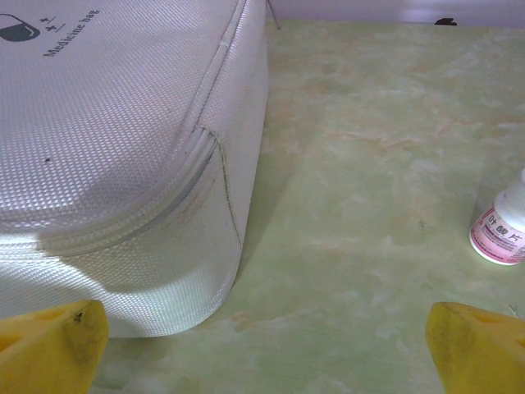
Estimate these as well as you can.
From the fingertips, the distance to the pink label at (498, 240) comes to 138 millimetres.
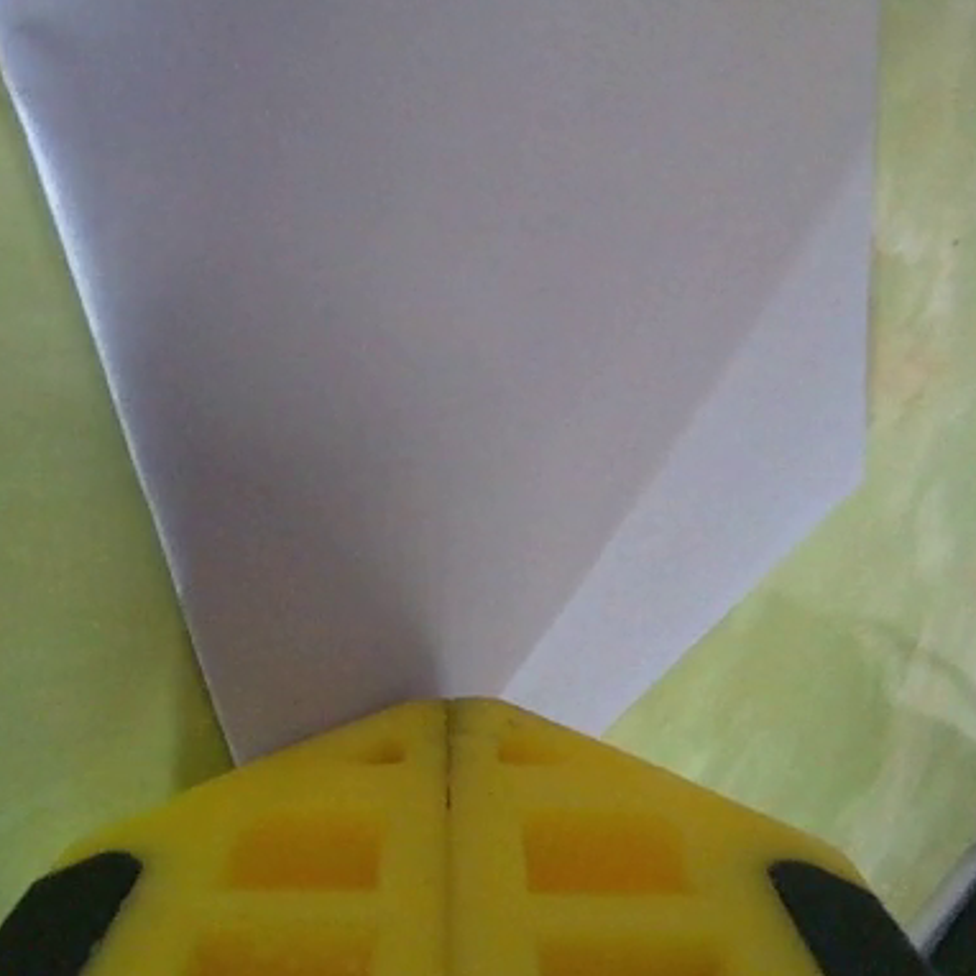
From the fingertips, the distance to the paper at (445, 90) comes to 55 millimetres.
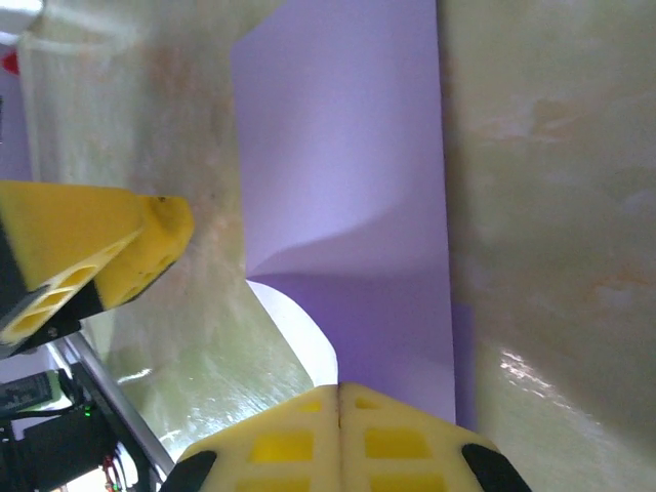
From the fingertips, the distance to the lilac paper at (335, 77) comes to 99 millimetres.
